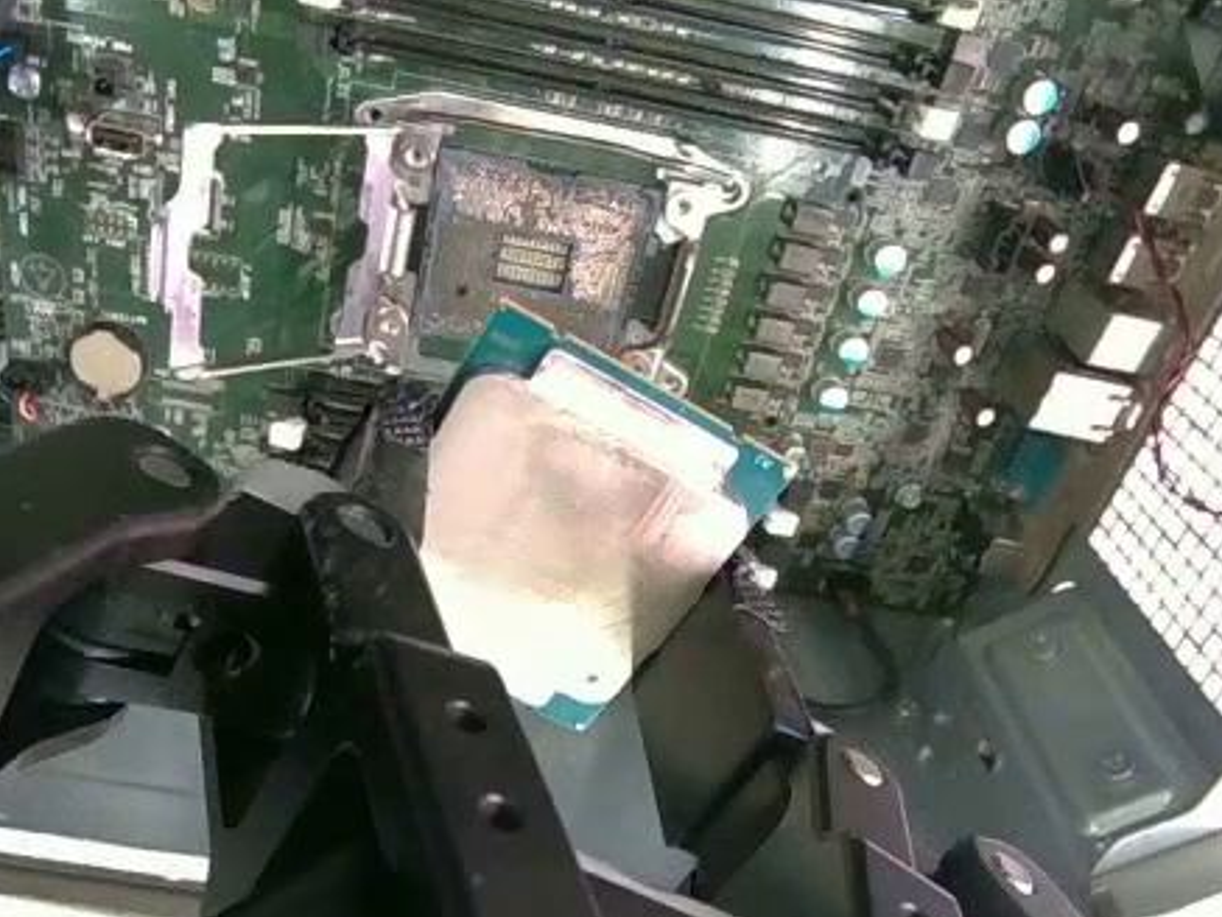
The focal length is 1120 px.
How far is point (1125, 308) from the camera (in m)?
0.279
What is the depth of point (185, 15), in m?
0.267
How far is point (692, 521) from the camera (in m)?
0.143
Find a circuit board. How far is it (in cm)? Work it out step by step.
Pixel: (211, 79)
Edge pixels: (6, 272), (1103, 272)
Apparent size = 1103 - 6 = 1097 px
True size: about 29.5 cm
Distance from the camera = focal length * true size / apparent size = 1120 * 29.5 / 1097 = 30.1 cm
